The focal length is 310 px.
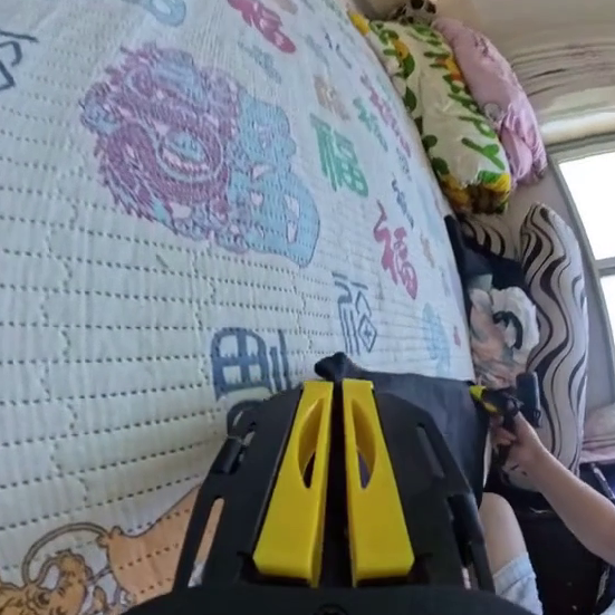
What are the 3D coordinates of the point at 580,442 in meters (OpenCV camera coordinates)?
(0.859, 0.380, 0.682)

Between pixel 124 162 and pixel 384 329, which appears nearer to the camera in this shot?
pixel 124 162

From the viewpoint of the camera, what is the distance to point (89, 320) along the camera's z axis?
116 millimetres

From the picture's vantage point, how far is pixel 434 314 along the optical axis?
1.675 ft

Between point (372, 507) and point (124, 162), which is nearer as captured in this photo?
point (372, 507)

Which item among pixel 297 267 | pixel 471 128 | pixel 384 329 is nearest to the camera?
pixel 297 267

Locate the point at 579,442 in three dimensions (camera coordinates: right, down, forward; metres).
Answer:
(0.847, 0.376, 0.676)

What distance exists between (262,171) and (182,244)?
106 mm

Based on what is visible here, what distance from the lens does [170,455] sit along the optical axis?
0.406ft

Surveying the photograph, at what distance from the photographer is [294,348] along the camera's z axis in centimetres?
20.9

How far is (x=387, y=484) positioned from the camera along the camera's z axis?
2.72 inches

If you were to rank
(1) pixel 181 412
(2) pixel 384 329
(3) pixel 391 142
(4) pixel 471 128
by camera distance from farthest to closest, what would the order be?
(4) pixel 471 128 → (3) pixel 391 142 → (2) pixel 384 329 → (1) pixel 181 412

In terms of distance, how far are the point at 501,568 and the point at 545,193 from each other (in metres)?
1.689

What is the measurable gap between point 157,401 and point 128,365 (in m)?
0.021

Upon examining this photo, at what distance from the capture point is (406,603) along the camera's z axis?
0.037m

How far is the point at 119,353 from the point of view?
0.402 ft

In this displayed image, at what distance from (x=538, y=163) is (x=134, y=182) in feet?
5.735

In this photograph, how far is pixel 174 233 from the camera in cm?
16.3

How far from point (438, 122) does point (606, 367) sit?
1.300 meters

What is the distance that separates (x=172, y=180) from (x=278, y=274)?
0.301 ft

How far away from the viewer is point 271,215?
230 mm

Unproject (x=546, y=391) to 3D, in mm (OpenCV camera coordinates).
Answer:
(685, 210, 714)

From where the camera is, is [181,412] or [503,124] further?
[503,124]
